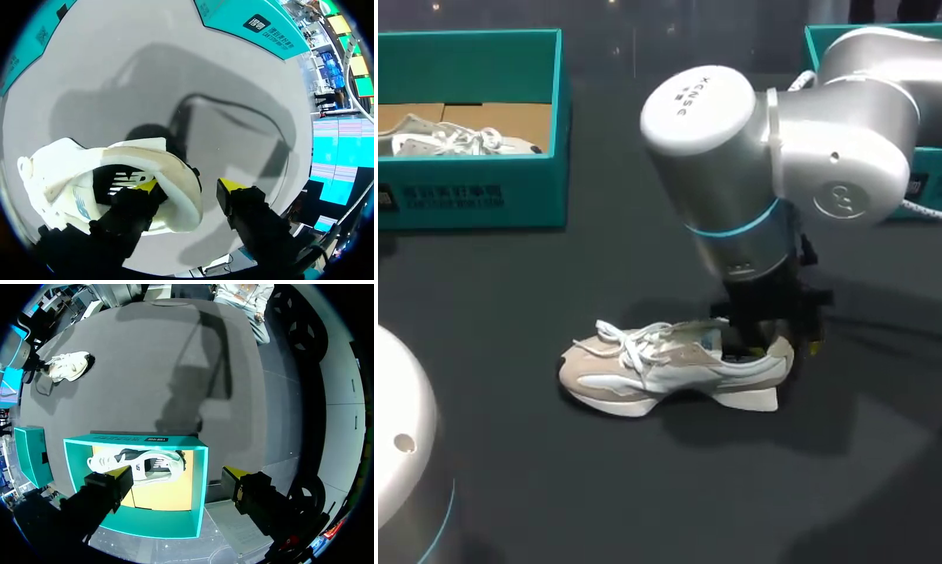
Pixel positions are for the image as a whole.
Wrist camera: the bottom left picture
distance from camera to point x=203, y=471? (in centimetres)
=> 24.2 centimetres
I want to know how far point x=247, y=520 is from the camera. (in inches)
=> 9.1 inches
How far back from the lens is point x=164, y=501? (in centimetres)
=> 37.3 centimetres
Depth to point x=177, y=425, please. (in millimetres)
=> 371 millimetres
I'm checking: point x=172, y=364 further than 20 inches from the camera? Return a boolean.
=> false
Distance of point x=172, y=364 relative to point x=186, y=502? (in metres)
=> 0.473 metres
